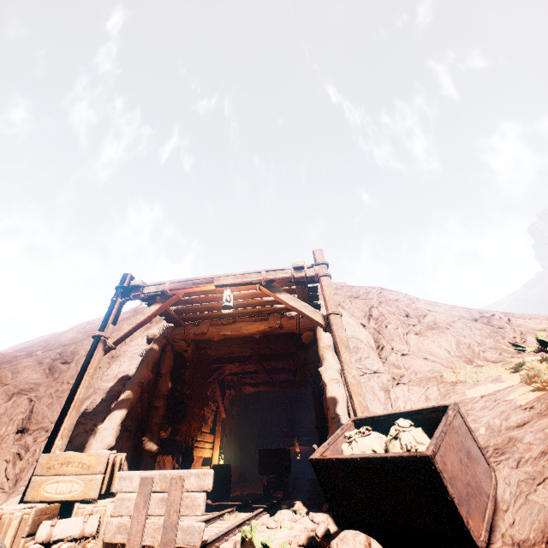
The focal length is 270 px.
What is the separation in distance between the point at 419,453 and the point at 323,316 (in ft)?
10.4

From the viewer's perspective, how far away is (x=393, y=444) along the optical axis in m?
3.04

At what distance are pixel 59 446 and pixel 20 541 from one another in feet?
5.01

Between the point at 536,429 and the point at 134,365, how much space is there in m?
8.06

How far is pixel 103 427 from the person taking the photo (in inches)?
225

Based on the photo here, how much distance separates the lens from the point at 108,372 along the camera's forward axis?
7.20m

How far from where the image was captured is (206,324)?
809 centimetres

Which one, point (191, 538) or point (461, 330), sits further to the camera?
point (461, 330)

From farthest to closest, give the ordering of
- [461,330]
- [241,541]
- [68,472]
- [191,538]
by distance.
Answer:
1. [461,330]
2. [68,472]
3. [241,541]
4. [191,538]

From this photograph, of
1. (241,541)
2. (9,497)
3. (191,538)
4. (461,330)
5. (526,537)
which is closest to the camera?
(526,537)

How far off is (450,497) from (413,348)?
503cm

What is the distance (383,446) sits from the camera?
131 inches

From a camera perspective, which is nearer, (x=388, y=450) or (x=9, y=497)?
(x=388, y=450)

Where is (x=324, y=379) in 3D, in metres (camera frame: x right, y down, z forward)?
(1.11, 2.31, 5.97)

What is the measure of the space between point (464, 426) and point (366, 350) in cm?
395

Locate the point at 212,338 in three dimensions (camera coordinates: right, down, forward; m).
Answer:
(-1.77, 1.87, 7.91)

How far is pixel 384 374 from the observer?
622 centimetres

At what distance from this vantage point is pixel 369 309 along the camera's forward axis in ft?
29.2

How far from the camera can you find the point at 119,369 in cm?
730

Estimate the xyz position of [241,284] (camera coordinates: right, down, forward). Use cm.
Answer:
(-73, 24, 605)

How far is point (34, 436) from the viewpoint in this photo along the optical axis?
604 cm

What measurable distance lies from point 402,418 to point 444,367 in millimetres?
3416

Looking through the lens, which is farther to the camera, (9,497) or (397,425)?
(9,497)
